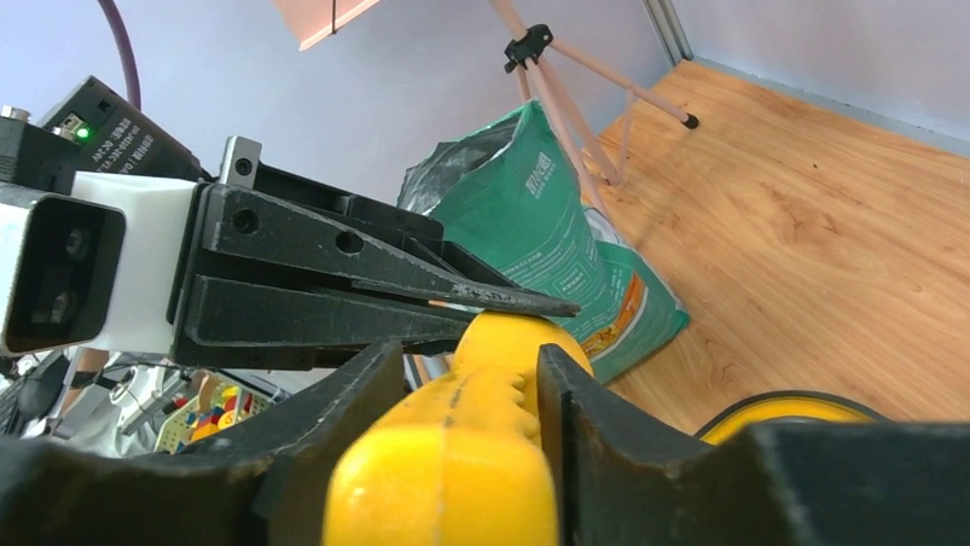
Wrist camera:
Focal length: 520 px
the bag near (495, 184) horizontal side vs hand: Right.
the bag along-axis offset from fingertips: 232 mm.
